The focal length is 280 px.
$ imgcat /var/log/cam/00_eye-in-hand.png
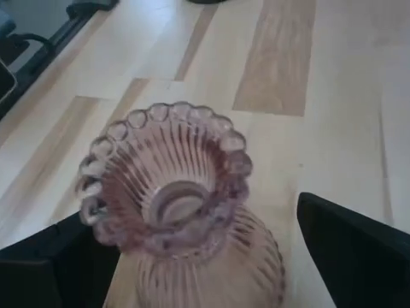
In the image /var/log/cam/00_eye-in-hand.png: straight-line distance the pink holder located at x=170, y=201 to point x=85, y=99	16.6cm
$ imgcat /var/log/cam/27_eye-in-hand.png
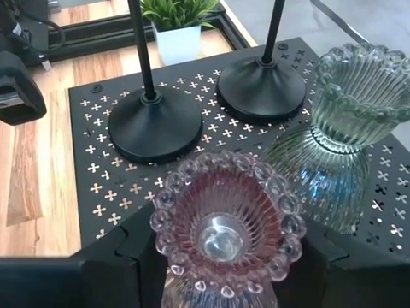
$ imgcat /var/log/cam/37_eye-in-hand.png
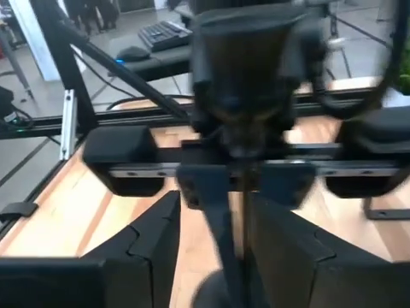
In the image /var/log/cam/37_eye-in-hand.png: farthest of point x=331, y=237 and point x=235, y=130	Point x=235, y=130
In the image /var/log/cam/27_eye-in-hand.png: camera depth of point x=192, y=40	40.8cm
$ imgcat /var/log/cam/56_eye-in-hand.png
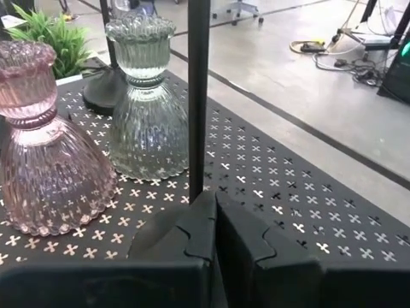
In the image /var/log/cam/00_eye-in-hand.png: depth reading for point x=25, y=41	24.1cm
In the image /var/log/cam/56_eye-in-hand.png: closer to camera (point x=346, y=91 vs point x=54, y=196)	Point x=54, y=196
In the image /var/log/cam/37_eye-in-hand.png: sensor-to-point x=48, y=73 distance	375.3cm
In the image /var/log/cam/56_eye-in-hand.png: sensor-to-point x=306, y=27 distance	356.6cm
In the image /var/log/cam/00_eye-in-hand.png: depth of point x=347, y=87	18.7cm
